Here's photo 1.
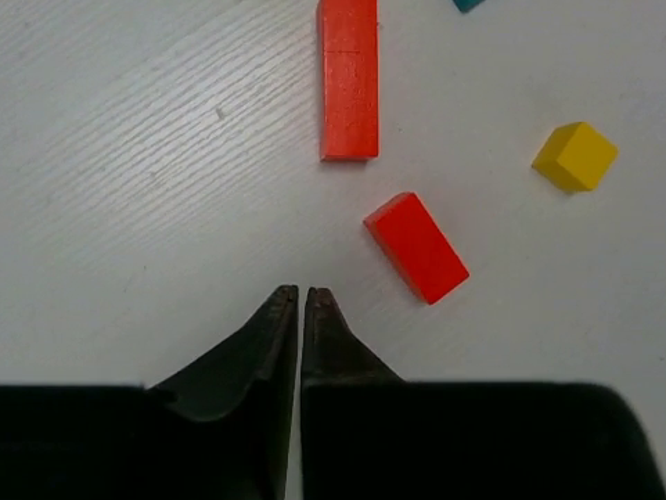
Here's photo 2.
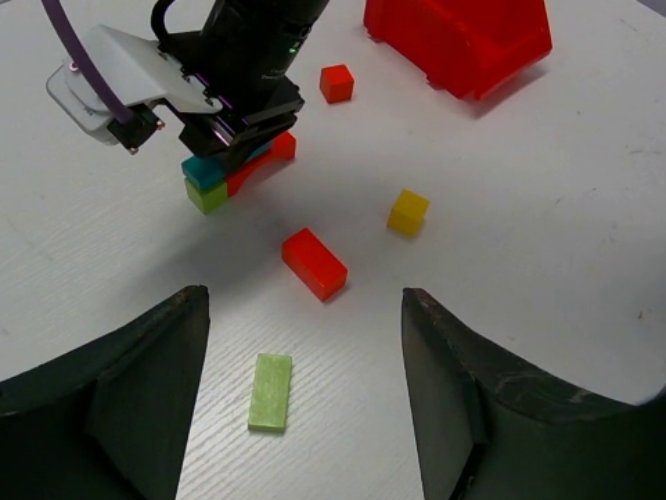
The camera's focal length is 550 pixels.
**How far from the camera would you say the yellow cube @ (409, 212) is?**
About 44.4 centimeters.

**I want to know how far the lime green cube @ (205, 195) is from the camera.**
About 43.4 centimeters.

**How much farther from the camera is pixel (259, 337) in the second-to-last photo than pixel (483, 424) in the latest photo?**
3.2 centimeters.

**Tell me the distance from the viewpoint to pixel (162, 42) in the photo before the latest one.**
About 25.5 centimeters.

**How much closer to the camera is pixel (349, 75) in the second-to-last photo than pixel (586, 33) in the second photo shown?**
38.4 centimeters.

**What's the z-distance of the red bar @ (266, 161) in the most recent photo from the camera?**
About 47.3 centimeters.

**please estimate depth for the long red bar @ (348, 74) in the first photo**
About 24.5 centimeters.

